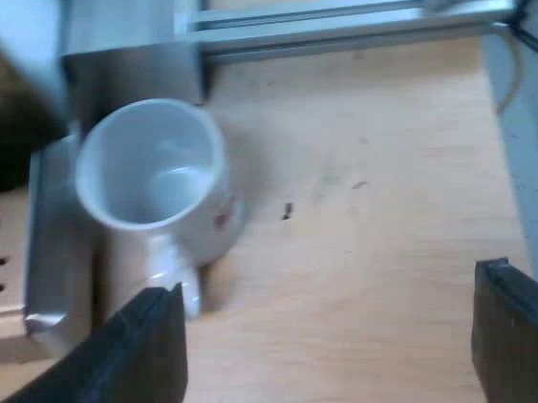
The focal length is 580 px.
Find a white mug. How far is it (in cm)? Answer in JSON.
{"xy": [154, 182], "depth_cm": 40.7}
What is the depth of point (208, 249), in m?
0.385
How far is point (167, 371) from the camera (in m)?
0.103
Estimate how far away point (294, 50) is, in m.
0.469
